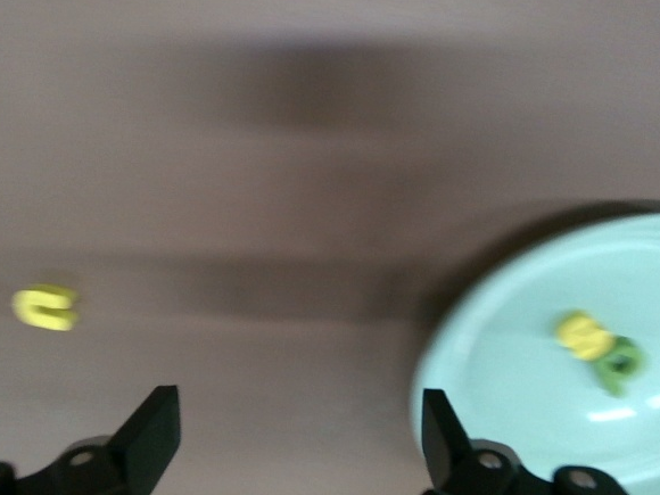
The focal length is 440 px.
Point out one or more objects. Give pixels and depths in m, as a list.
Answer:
- green plate (559, 354): 0.228 m

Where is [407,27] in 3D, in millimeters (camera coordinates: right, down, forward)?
(31, -86, 170)

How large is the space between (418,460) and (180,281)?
18.2 centimetres

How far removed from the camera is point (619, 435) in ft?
0.815

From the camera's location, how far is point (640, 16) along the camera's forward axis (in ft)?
0.537

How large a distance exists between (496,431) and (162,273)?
204 millimetres

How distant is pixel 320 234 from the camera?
0.695 feet

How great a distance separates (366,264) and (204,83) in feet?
0.362

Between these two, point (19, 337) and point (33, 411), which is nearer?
point (19, 337)

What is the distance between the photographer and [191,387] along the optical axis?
261mm

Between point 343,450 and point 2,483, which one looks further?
point 343,450

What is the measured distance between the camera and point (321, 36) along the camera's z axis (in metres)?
0.174

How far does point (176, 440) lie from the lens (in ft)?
0.492

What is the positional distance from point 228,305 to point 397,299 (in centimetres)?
8.9

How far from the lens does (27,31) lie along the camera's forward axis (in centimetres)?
17.9

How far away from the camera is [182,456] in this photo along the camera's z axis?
0.944 feet

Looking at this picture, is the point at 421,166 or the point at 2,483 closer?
the point at 2,483

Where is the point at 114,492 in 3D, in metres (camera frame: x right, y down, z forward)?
(-0.045, 0.051, 0.092)
